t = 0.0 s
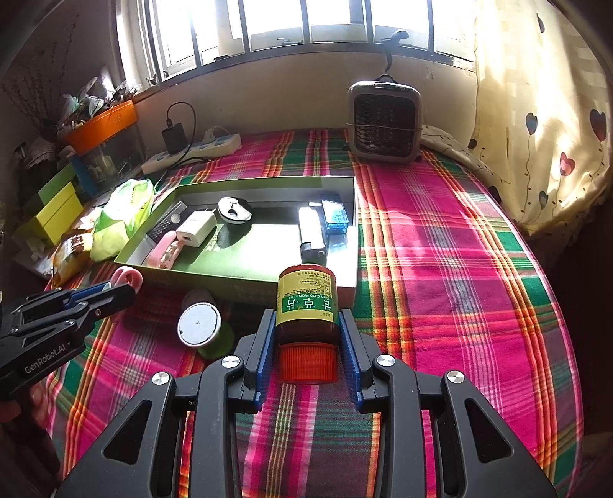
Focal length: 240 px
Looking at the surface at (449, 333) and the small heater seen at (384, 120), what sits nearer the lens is the surface at (449, 333).
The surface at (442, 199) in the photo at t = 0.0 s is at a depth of 0.269 m.
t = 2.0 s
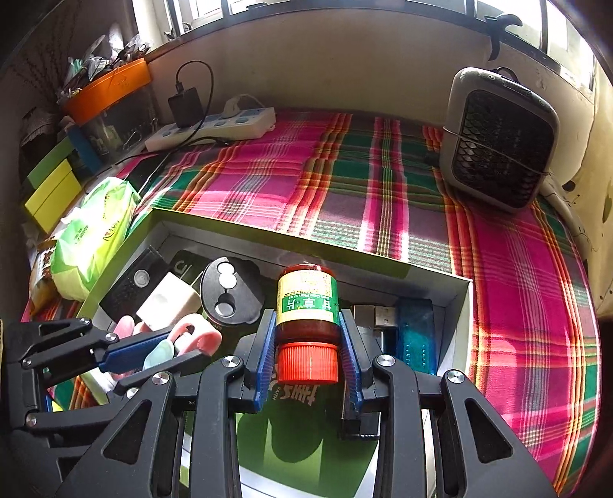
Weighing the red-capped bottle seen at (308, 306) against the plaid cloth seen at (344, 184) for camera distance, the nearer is the red-capped bottle.
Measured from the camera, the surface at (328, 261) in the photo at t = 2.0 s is 0.136 m away.
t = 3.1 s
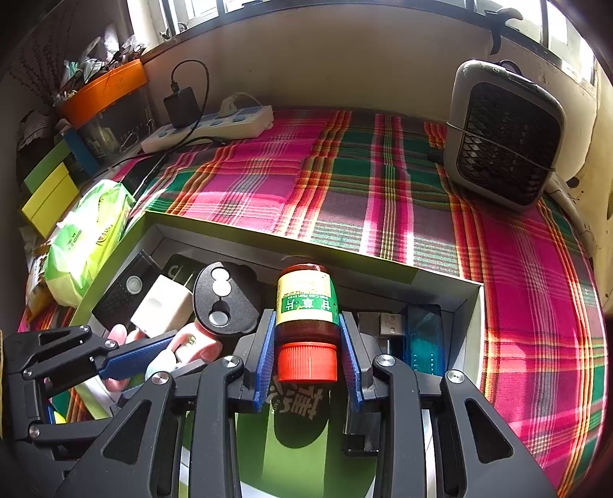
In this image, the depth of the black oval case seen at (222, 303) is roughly 0.124 m.
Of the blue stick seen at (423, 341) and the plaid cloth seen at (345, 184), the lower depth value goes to the blue stick.
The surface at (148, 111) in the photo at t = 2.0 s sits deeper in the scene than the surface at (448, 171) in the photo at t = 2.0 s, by 0.225 m.
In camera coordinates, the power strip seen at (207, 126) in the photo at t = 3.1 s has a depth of 0.295 m.
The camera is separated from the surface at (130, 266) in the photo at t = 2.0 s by 0.142 m.
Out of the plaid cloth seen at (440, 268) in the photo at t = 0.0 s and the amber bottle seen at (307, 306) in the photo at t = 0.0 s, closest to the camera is the amber bottle.
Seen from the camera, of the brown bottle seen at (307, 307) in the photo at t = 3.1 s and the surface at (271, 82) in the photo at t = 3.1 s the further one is the surface at (271, 82) in the photo at t = 3.1 s.
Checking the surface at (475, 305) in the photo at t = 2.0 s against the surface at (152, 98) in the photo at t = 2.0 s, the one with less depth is the surface at (475, 305) in the photo at t = 2.0 s.
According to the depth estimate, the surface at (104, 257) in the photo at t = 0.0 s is 0.243 m from the camera.
